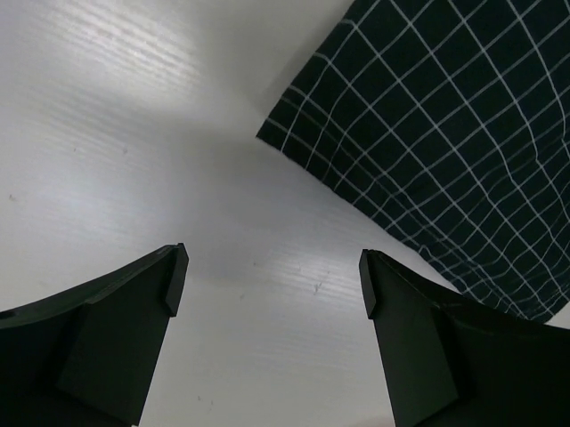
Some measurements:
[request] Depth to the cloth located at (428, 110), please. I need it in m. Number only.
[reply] 0.18
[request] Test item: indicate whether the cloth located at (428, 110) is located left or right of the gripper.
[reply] right
